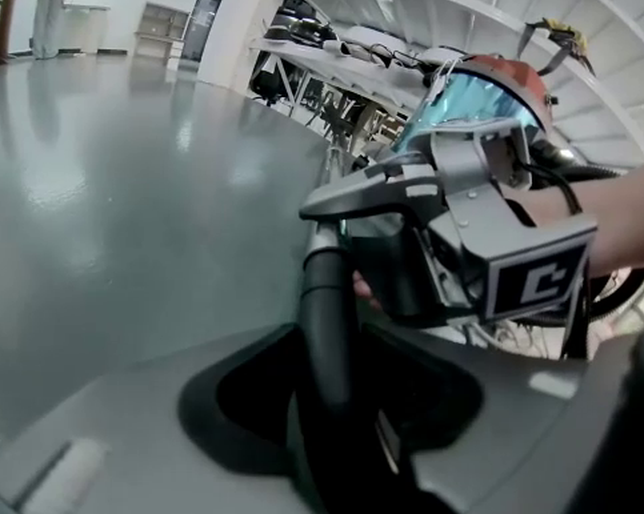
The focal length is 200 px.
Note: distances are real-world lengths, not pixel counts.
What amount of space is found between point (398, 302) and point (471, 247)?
70mm

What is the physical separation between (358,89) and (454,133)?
4.473 feet

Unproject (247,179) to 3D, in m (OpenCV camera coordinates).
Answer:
(-0.110, -0.112, 0.269)

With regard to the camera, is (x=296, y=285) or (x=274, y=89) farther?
(x=274, y=89)

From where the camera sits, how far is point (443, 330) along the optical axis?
215mm

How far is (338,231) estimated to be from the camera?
0.153 meters

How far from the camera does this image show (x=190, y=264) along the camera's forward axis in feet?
0.490

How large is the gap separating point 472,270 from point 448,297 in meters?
0.032

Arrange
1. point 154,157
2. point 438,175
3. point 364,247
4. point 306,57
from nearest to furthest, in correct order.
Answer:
point 438,175, point 364,247, point 154,157, point 306,57

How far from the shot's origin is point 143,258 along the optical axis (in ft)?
0.431

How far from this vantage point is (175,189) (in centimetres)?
19.3

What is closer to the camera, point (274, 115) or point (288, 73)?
point (274, 115)

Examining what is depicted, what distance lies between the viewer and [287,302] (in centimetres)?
16.7

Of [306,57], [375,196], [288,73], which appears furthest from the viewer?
[288,73]

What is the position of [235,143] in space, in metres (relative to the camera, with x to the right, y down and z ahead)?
(-0.174, -0.221, 0.339)

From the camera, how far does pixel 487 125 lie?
9.4 centimetres

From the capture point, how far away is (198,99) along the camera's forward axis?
0.494 meters

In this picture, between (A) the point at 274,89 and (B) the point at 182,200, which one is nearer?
(B) the point at 182,200

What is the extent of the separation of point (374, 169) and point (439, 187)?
0.158 ft

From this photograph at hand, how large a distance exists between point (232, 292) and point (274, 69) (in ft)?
5.979

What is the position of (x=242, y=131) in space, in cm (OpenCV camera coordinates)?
(-19.5, -29.7, 40.4)

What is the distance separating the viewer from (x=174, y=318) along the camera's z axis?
0.389 ft
